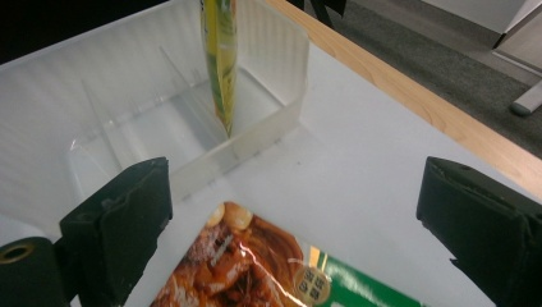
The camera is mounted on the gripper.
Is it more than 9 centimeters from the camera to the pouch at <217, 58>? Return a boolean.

true

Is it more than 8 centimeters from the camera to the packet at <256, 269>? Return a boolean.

true

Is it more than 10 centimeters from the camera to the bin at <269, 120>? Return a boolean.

true

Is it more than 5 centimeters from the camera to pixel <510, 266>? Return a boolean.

true

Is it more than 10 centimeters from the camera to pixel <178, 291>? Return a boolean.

true

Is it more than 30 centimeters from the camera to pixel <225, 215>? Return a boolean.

false

